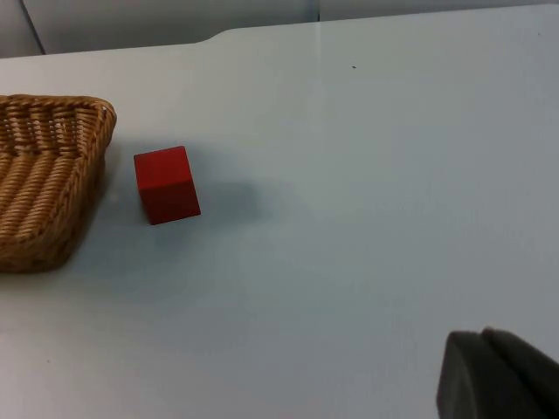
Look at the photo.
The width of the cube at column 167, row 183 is 4.9 cm.
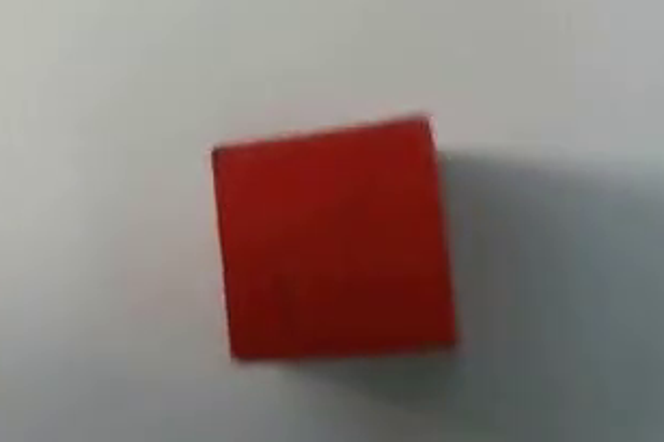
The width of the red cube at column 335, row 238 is 4.9 cm.
